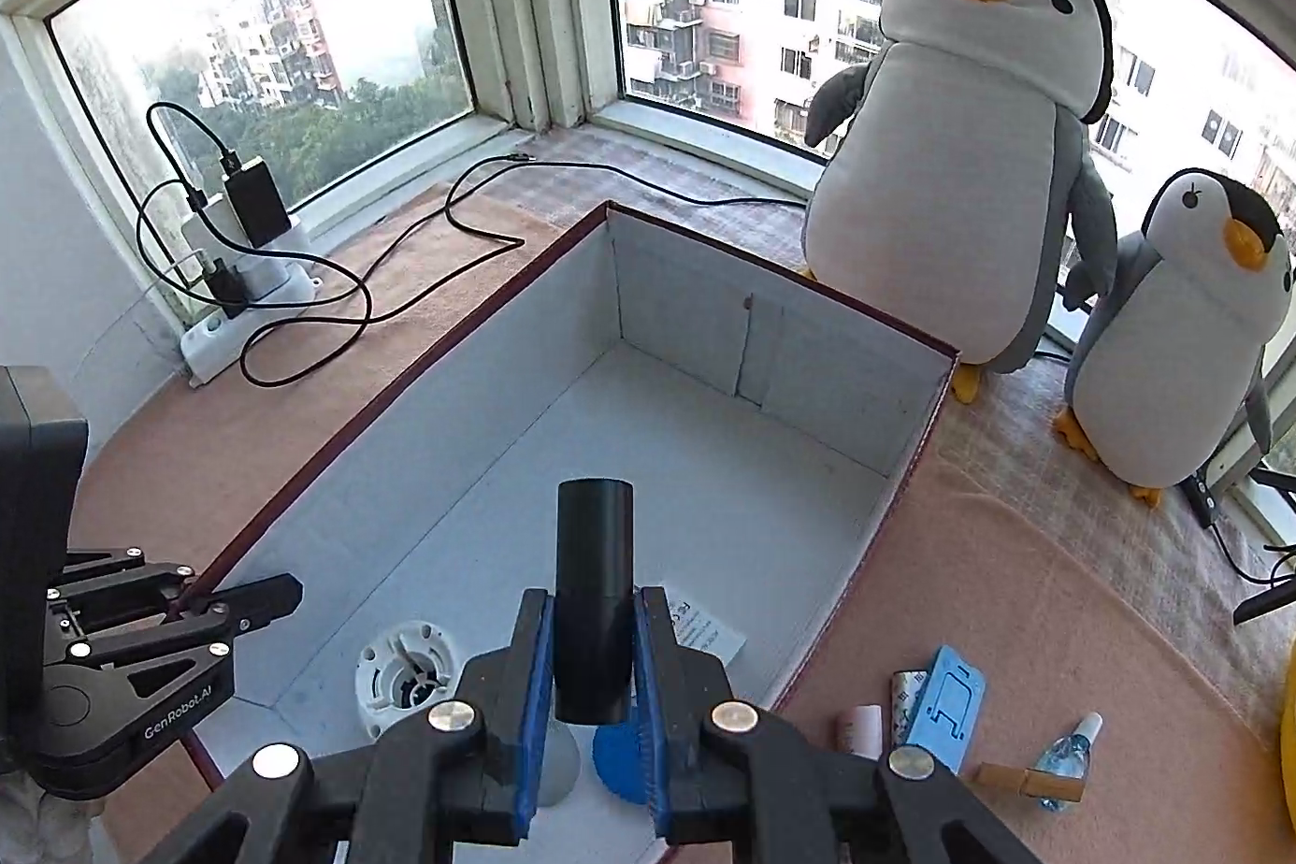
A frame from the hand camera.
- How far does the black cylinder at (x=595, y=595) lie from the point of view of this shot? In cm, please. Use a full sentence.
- Along the camera's viewing axis, the black cylinder at (x=595, y=595) is 11.5 centimeters out.
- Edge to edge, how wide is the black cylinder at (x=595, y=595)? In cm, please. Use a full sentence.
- The breadth of the black cylinder at (x=595, y=595) is about 1.7 centimeters.
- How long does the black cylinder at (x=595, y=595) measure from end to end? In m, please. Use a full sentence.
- Based on the photo, the length of the black cylinder at (x=595, y=595) is estimated at 0.053 meters.
